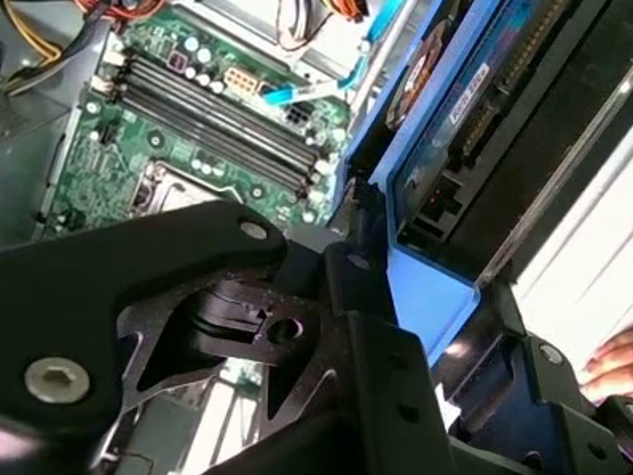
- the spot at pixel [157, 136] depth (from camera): 17 inches
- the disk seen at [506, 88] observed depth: 5 inches
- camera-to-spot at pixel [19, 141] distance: 16 inches
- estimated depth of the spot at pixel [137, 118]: 17 inches
